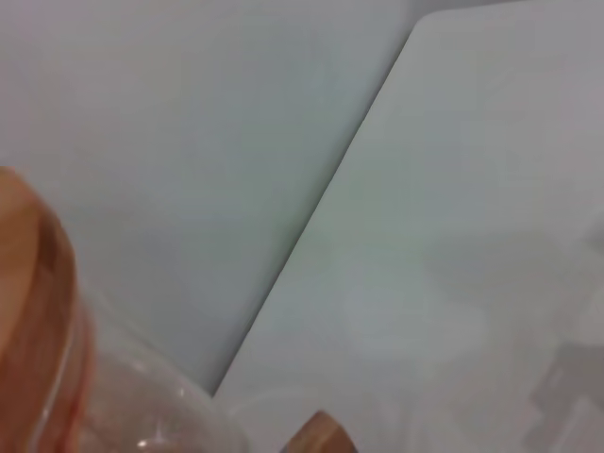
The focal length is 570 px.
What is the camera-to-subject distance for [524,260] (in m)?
0.447

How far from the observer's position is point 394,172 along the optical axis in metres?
0.568

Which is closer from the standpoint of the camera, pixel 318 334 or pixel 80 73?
pixel 80 73

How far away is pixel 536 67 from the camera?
0.601 metres

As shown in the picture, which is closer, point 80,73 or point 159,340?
point 80,73

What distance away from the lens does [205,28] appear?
0.427 m

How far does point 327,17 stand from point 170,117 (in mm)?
230

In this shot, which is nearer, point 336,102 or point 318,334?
point 318,334

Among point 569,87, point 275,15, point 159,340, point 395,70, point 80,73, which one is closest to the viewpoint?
point 80,73

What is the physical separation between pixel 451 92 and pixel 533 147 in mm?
130

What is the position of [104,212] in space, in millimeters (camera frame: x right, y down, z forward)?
(-123, -11, 372)

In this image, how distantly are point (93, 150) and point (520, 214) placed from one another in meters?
0.335

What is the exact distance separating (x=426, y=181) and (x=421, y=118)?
3.92 inches

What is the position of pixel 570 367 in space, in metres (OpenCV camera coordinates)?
(0.180, 0.091, 0.381)

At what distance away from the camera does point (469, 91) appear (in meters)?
0.614

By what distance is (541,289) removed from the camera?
427mm

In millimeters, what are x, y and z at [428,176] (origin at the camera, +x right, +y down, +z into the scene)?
(126, -51, 547)

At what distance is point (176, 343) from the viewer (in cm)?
43.5

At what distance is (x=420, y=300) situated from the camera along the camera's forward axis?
1.497ft

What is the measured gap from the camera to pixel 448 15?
0.728 m

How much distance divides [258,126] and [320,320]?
0.564 feet

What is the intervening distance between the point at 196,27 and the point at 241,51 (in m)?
0.050

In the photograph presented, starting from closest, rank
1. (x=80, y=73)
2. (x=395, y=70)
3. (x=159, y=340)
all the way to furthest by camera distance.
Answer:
(x=80, y=73) → (x=159, y=340) → (x=395, y=70)
